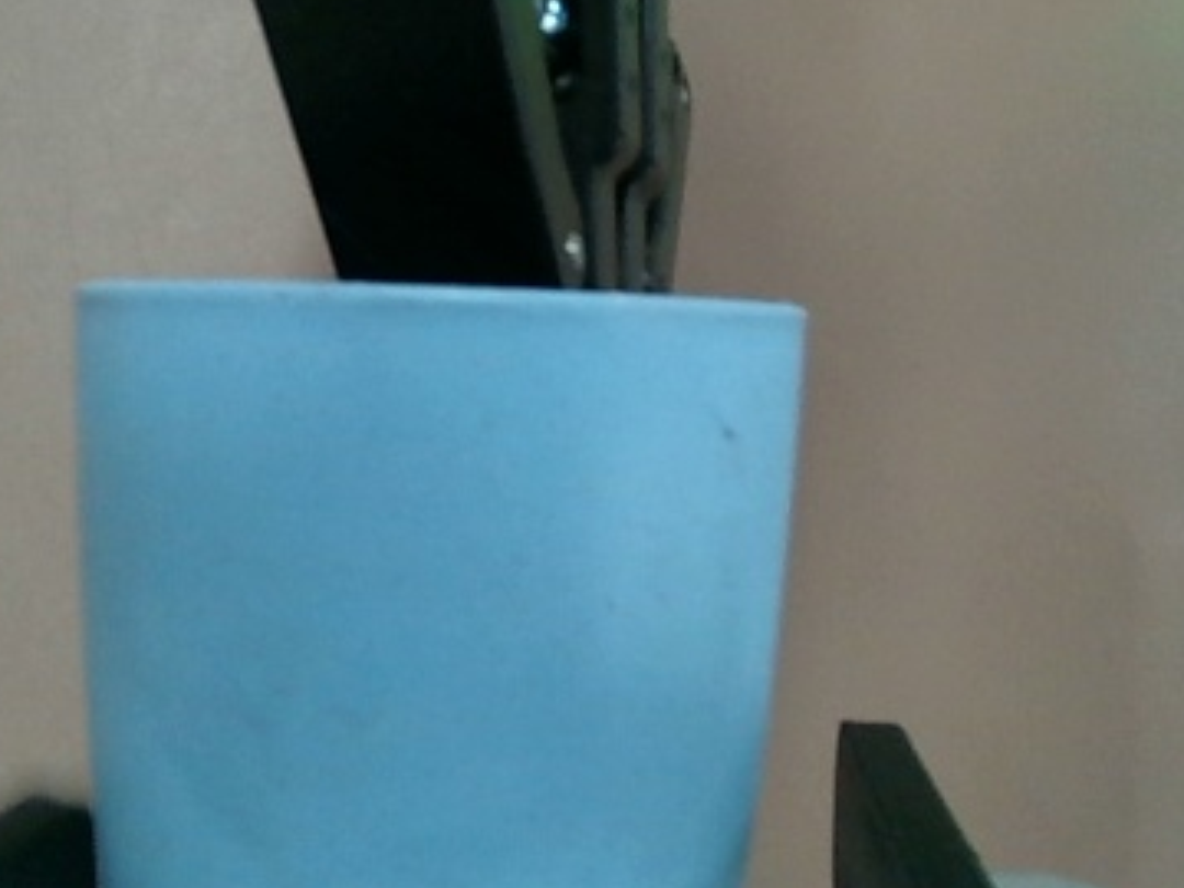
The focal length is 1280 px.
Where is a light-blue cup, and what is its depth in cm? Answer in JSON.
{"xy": [439, 547], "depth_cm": 10.9}
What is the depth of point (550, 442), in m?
0.110
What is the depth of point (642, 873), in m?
0.120
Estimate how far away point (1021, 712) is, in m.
0.532
